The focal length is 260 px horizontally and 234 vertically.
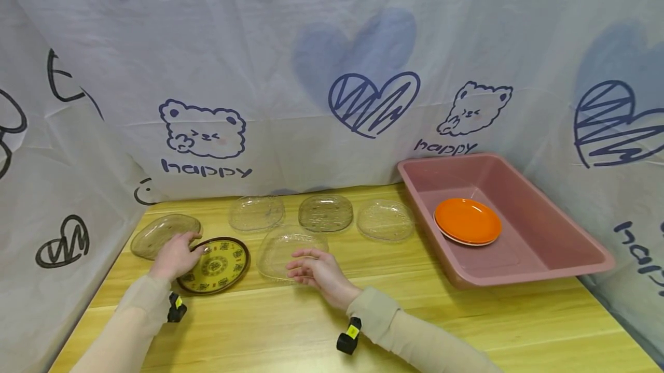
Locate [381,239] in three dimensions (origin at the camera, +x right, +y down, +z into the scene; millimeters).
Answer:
(117, 143, 636)

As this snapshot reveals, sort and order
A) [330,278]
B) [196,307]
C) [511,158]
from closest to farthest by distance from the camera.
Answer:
[330,278] < [196,307] < [511,158]

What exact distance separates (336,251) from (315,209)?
0.497 ft

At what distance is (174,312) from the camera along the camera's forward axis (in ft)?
1.455

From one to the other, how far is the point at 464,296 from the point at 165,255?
58.5cm

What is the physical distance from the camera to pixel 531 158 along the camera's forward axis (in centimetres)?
66.8

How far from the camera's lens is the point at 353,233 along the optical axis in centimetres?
65.1

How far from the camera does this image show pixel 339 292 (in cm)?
41.5

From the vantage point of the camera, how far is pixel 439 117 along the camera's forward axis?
614 millimetres

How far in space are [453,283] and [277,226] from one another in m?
0.432

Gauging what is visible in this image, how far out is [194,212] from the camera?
0.707 meters

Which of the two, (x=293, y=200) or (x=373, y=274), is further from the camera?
(x=293, y=200)

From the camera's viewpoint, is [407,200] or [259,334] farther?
[407,200]

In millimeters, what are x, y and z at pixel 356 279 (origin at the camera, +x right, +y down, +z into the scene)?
(49, 223, 563)

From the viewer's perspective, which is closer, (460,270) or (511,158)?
(460,270)

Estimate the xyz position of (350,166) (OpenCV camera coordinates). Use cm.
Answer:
(4.3, -5.9, 68.8)

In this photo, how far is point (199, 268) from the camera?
0.579 meters

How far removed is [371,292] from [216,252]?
0.392 metres

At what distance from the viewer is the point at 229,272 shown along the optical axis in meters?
0.570

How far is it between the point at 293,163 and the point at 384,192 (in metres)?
0.287

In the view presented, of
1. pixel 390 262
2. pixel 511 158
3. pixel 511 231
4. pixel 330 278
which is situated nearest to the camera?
pixel 330 278

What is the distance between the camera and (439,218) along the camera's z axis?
652mm

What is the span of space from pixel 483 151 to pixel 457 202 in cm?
23.1
